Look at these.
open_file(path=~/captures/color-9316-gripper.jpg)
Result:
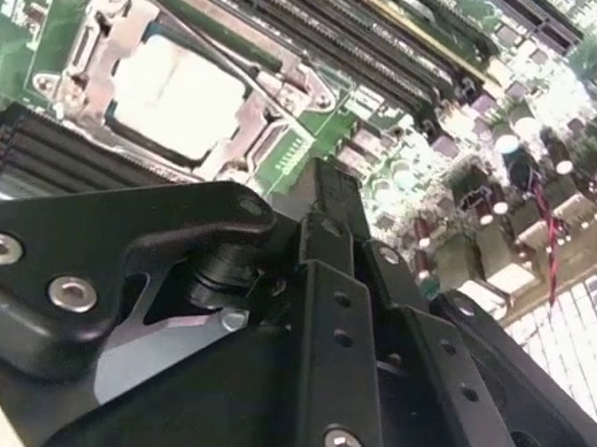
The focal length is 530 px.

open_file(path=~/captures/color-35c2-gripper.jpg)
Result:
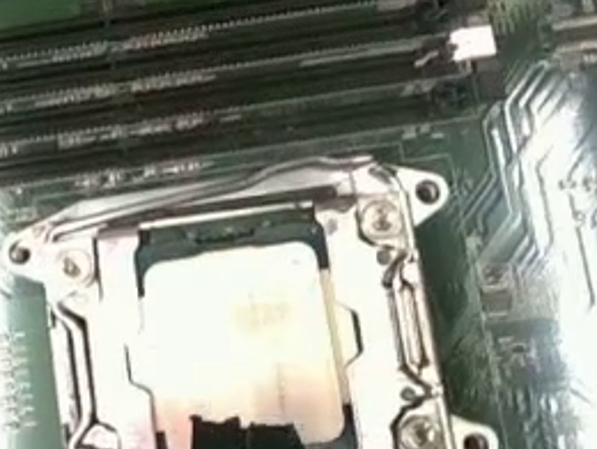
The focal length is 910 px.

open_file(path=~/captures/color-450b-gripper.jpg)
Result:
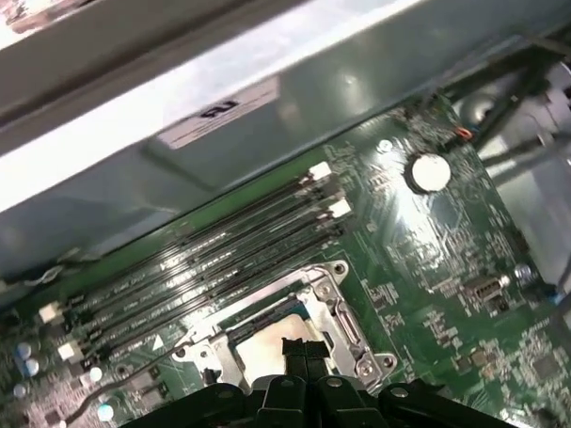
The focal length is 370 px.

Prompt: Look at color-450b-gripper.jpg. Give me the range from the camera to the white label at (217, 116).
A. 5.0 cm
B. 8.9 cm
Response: B.

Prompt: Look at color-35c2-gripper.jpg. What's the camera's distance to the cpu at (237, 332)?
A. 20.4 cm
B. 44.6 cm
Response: A.

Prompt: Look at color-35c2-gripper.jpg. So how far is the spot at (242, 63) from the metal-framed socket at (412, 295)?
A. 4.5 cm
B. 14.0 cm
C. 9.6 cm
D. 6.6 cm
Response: D.

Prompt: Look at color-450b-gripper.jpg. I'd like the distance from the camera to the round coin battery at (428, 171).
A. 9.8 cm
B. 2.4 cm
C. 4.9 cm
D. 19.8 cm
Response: D.

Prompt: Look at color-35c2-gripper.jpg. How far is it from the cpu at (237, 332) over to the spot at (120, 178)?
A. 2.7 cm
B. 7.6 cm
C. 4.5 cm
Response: C.

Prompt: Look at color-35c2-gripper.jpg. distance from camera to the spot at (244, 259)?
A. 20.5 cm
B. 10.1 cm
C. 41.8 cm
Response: A.

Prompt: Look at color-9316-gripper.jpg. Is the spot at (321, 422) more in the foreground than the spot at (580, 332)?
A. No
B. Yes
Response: B.

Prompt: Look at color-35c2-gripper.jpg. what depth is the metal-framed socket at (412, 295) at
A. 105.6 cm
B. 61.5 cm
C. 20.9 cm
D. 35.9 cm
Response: C.

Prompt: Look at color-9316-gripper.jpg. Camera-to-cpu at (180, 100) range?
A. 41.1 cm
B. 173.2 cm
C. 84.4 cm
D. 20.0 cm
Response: D.

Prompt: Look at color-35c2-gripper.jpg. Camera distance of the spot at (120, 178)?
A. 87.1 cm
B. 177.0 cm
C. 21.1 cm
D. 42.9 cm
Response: C.

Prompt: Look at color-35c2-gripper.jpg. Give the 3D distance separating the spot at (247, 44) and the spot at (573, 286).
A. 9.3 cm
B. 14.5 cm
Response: A.

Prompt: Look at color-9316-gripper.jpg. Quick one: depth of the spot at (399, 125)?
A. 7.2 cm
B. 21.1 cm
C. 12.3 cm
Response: B.

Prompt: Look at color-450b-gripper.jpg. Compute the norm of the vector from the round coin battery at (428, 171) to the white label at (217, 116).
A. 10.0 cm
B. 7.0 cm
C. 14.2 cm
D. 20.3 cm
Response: C.

